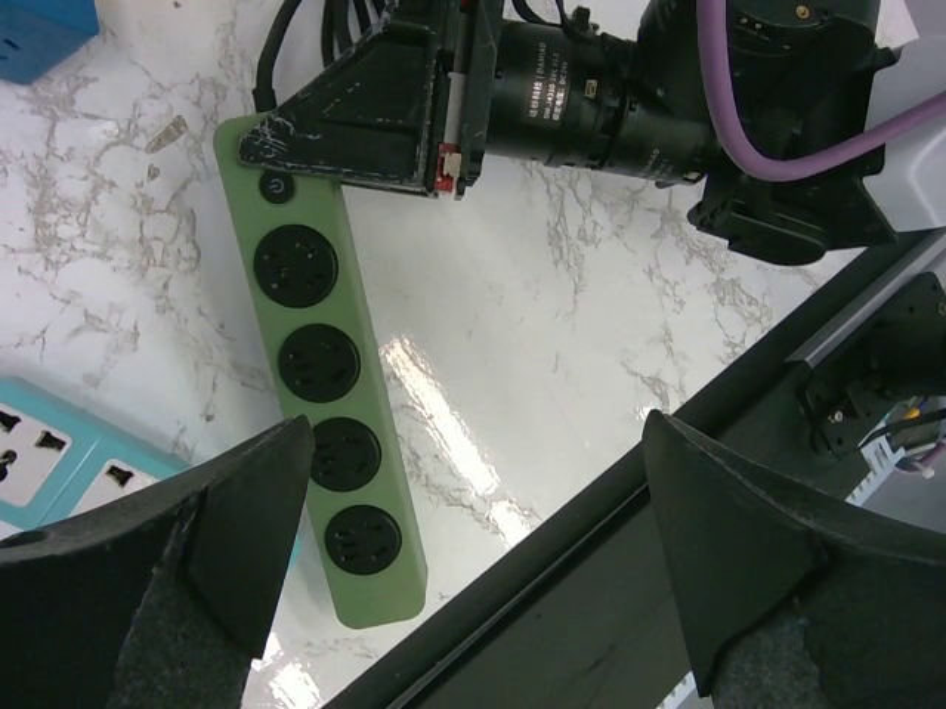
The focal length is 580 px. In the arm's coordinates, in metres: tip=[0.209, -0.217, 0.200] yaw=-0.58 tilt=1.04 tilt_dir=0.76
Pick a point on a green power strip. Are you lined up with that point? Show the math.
Green power strip: at (290, 220)
Spot straight below the gripper: (378, 427)
Offset right in the picture ≈ -0.042 m
Offset up in the picture ≈ 0.090 m
Picture right, in the arm's axes = (cos(yaw), sin(yaw)) = (cos(-0.58), sin(-0.58)) = (0.836, -0.548)
Picture up, in the arm's axes = (-sin(yaw), cos(yaw)) = (0.548, 0.836)
Move = offset right × picture right + offset up × picture up = -0.042 × (0.836, -0.548) + 0.090 × (0.548, 0.836) = (0.014, 0.098) m
Target = tip + move = (0.209, -0.217) + (0.014, 0.098) = (0.223, -0.119) m
Length of the move = √(0.014² + 0.098²) = 0.099 m
Lined up (within 0.02 m)? 0.099 ≥ 0.02, so no
